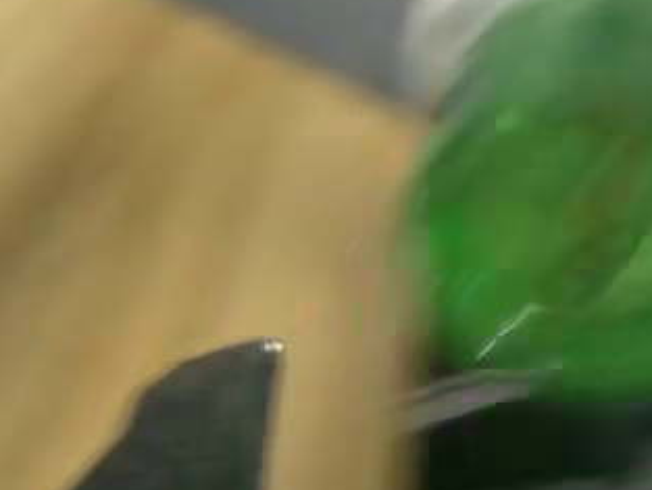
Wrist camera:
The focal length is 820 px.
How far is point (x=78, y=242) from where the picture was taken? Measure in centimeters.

42 cm

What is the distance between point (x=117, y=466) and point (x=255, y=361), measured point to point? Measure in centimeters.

2 cm

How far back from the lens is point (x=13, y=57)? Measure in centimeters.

50 cm

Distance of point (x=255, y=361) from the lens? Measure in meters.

0.09 m

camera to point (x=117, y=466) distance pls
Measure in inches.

3 in

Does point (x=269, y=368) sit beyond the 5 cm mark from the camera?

Yes

